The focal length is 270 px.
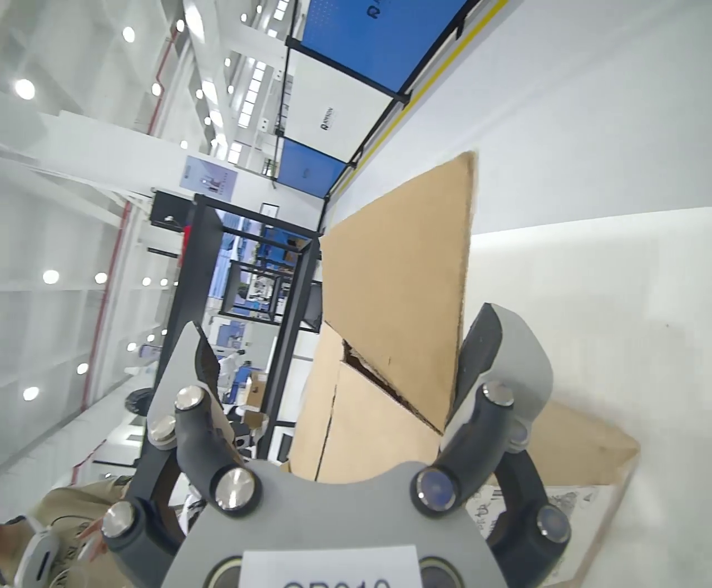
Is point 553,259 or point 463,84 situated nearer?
point 553,259

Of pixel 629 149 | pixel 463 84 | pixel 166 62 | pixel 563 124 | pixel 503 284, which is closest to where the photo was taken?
pixel 503 284

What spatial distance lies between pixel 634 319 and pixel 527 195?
3.393 feet

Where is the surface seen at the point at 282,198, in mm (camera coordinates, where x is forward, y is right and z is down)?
(3587, -861, -1267)

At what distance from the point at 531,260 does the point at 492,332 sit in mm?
250

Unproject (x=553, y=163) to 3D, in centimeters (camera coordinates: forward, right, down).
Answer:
(92.6, 75.5, -47.5)

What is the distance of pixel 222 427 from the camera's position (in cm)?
7.6

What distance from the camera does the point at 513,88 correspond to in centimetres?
120.6

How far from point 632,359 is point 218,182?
12.839 ft

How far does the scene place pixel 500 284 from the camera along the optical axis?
1.017 ft

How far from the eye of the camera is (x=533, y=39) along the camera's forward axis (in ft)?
3.774

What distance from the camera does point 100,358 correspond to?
429.1 cm

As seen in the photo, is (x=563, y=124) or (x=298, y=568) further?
(x=563, y=124)

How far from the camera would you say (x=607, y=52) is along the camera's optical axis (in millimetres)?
796

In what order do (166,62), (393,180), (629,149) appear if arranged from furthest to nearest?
(166,62) → (393,180) → (629,149)

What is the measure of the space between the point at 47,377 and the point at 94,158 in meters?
3.081

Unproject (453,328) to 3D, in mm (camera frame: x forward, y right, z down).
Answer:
(90, 35, 12)

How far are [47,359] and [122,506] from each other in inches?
217.77

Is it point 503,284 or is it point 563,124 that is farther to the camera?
point 563,124

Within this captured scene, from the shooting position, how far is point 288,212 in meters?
3.628

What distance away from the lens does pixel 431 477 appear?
54 mm

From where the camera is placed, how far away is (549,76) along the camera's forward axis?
1.026 m

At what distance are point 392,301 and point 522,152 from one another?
1.329 meters
